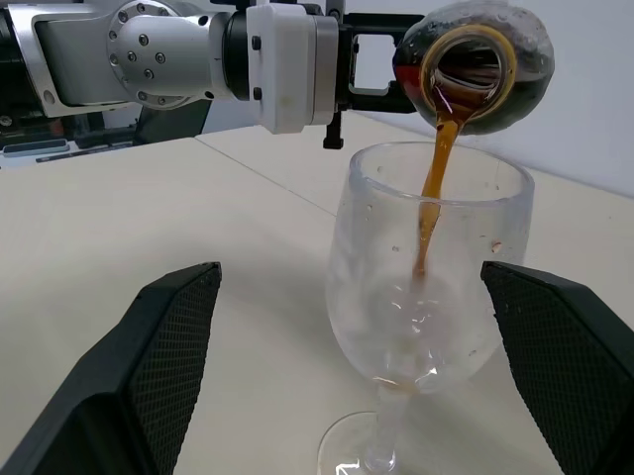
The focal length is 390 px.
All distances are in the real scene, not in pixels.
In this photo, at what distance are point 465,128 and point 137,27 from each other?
7.24 inches

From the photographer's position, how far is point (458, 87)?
0.14 meters

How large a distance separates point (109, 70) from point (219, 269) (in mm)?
188

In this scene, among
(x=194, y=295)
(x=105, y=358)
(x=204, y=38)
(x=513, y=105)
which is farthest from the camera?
(x=204, y=38)

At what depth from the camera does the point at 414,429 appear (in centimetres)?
24.0

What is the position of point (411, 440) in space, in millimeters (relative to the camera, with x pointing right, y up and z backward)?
(62, -126, -234)

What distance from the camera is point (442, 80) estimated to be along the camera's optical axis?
14.2 centimetres

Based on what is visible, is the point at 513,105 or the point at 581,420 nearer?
the point at 581,420

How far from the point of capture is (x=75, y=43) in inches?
8.72

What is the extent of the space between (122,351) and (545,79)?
0.15 m

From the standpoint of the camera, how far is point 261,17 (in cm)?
16.5

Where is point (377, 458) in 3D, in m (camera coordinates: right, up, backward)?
(0.038, -0.126, -0.215)

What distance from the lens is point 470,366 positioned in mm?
156

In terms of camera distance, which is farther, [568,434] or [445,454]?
[445,454]

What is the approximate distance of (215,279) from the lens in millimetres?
100

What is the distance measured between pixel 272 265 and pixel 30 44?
0.25m

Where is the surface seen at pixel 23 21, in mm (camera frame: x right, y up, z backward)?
(-154, 114, -212)

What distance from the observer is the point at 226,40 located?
0.696 ft

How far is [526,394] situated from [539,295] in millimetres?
22

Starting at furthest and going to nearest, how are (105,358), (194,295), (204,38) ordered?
(204,38) → (194,295) → (105,358)

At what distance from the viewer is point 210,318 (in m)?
0.10

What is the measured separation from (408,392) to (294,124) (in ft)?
0.42

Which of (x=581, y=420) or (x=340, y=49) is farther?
(x=340, y=49)
